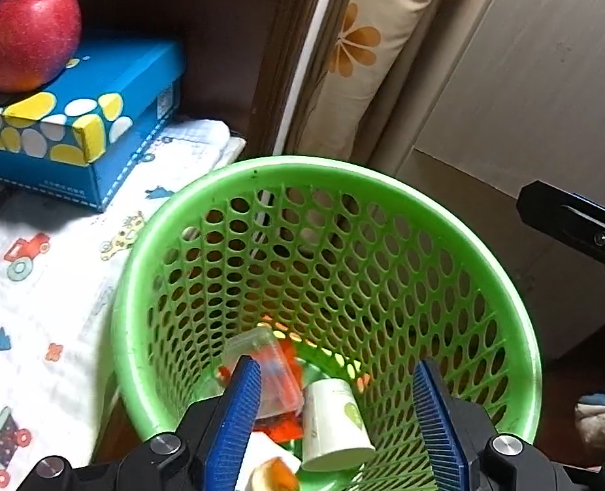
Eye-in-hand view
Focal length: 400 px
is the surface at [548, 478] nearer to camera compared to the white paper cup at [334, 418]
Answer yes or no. yes
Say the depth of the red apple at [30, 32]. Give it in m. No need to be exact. roughly 0.20 meters
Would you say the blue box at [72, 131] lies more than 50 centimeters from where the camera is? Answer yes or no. no
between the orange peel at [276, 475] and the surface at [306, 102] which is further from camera the surface at [306, 102]
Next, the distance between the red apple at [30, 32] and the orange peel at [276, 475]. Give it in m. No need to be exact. roughly 0.41 meters
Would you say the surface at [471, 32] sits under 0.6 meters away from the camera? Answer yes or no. yes
